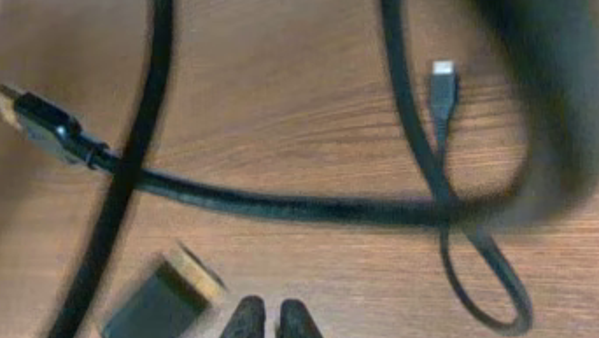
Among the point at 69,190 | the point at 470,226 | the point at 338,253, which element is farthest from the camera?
the point at 69,190

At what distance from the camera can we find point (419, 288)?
15.29 inches

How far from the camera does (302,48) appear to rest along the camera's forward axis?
50.2 cm

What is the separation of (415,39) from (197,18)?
10.98 inches

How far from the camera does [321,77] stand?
48.1 cm

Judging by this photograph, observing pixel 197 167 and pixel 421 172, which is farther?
pixel 197 167

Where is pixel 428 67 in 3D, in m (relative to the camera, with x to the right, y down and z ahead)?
(0.095, -0.075, 0.420)

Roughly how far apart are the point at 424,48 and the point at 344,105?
79 mm

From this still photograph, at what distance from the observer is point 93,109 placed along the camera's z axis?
70.5cm

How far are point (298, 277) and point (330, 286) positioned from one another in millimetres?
30

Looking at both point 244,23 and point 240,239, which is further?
point 244,23

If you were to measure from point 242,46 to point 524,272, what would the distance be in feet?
1.10

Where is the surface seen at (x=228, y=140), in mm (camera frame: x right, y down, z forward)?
(-67, -27, 534)

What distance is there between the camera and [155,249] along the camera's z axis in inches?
22.34

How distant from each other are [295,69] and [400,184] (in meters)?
0.15

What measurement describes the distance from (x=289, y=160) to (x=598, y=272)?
0.24 meters

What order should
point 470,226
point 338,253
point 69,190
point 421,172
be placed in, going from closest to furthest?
point 470,226
point 421,172
point 338,253
point 69,190

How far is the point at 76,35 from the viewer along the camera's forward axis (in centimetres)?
78.6

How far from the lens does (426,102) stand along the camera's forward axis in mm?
413

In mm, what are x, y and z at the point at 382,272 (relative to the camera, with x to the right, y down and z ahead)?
(58, 71, 407)

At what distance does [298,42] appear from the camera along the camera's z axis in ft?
1.66

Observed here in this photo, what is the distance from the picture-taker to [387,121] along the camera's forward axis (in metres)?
0.43

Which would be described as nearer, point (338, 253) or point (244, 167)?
point (338, 253)
